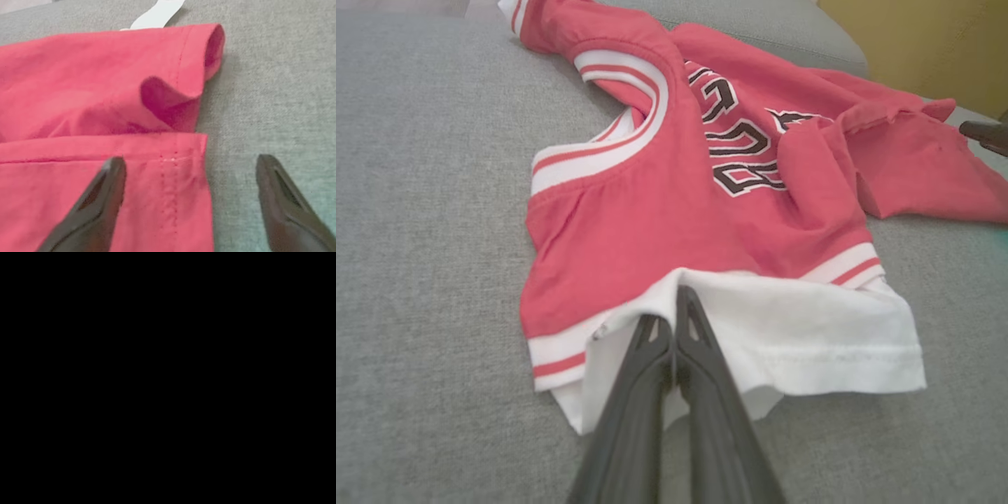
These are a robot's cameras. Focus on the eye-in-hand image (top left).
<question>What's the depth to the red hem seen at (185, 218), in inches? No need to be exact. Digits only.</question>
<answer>4</answer>
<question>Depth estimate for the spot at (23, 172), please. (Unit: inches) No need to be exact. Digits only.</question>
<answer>5</answer>
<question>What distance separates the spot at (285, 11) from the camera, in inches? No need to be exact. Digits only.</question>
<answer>7</answer>
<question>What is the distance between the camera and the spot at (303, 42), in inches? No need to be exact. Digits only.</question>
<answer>6</answer>
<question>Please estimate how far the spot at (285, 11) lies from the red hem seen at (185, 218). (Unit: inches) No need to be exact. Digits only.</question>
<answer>5</answer>
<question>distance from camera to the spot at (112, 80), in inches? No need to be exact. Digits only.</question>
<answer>6</answer>
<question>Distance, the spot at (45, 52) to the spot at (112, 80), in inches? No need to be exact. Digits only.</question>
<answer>2</answer>
